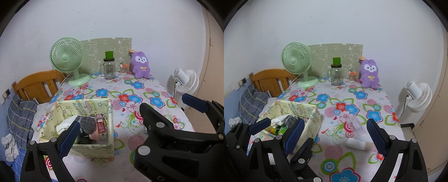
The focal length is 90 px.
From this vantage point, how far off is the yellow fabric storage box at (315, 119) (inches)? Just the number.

10.3

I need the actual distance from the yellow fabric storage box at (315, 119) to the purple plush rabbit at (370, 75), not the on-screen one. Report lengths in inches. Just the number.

17.9

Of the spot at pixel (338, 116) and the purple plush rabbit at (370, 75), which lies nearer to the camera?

spot at pixel (338, 116)

